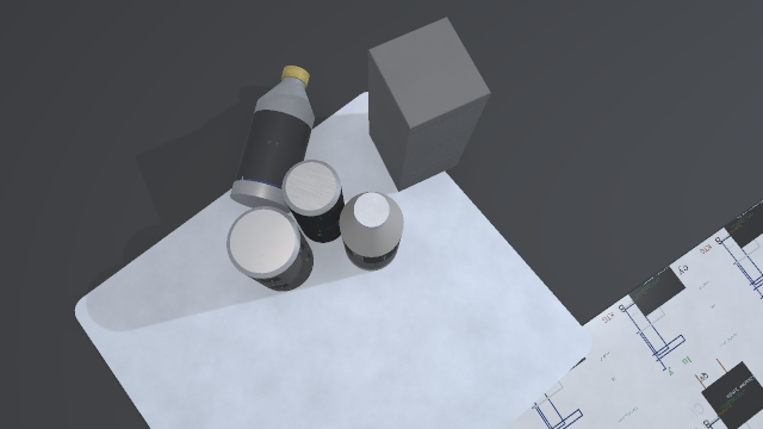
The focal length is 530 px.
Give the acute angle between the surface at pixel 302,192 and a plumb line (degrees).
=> ~90 degrees
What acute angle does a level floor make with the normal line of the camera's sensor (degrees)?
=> ~76 degrees
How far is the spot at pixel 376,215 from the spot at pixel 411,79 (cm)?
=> ~11.8 centimeters
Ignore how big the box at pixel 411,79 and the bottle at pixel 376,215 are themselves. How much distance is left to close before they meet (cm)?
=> ~3.9 centimeters
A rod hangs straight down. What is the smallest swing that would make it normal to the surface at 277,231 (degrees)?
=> ~0 degrees
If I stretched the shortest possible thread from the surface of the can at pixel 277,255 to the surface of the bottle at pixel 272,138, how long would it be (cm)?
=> ~1.9 centimeters
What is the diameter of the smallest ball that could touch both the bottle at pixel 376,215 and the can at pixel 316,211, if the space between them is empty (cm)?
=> ~0.4 centimeters
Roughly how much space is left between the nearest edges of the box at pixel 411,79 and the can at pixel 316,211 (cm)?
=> ~6.5 centimeters
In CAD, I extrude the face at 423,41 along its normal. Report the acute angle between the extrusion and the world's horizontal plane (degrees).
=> ~90 degrees
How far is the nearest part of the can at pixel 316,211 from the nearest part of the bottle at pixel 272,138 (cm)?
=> ~0.7 centimeters
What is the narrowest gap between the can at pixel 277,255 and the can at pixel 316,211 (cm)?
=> ~0.4 centimeters
